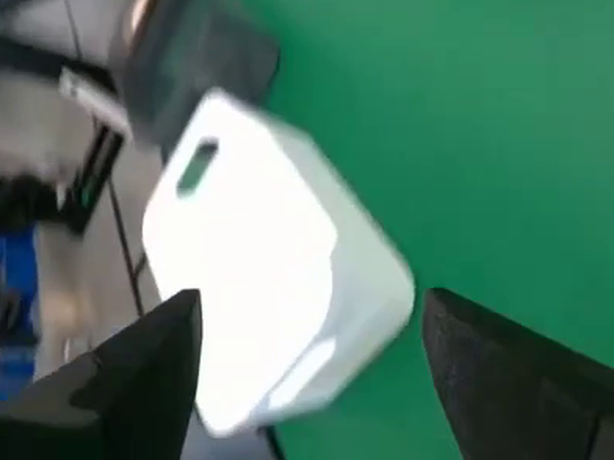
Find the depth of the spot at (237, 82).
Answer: Approximately 419 millimetres.
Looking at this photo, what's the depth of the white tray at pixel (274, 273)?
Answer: Looks like 389 millimetres.
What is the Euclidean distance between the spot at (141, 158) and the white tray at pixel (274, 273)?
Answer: About 356 millimetres.
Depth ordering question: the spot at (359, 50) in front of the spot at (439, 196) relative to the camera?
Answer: No.
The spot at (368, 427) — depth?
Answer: Roughly 343 millimetres.
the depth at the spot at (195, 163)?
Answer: Maybe 393 millimetres.
